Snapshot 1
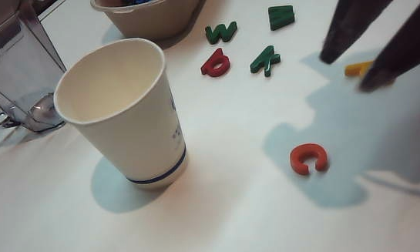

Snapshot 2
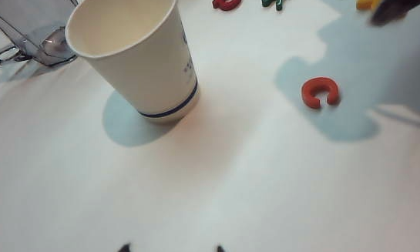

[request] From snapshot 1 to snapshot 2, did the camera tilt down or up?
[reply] down
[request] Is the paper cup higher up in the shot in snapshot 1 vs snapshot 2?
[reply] no
